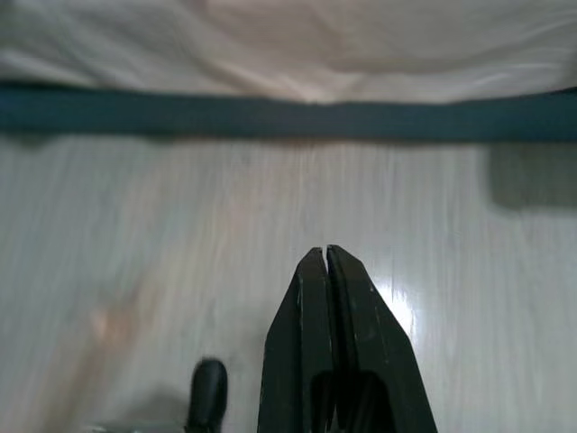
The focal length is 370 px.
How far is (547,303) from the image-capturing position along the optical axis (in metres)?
0.666

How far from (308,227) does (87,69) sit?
50.0 cm

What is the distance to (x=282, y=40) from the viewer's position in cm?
52.4

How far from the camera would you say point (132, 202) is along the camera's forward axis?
0.868 meters

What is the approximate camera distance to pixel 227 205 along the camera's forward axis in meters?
0.822

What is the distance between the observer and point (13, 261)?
33.12 inches

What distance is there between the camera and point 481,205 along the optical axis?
0.767m

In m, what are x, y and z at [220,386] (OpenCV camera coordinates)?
(-0.118, 0.299, 0.622)

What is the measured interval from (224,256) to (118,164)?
1.299 ft

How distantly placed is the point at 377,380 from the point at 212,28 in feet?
1.829

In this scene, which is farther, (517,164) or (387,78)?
(517,164)

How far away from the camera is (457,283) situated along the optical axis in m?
0.693

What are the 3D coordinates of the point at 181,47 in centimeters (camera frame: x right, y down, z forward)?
(-16.4, -24.9, 55.4)

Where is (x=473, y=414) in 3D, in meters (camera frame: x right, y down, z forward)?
(0.307, 0.338, 0.606)

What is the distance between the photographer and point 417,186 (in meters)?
0.794

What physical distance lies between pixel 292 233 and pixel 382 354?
27.66 inches

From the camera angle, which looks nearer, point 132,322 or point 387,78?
point 387,78

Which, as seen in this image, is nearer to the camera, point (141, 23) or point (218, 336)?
point (141, 23)

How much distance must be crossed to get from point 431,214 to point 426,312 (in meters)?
0.208

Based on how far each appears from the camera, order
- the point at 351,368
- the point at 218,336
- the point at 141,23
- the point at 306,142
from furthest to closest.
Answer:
the point at 306,142 → the point at 218,336 → the point at 141,23 → the point at 351,368

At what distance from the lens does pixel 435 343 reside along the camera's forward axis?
657 millimetres

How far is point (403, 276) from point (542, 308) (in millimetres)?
249

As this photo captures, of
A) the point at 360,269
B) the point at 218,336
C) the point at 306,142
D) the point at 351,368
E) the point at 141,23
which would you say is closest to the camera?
the point at 351,368
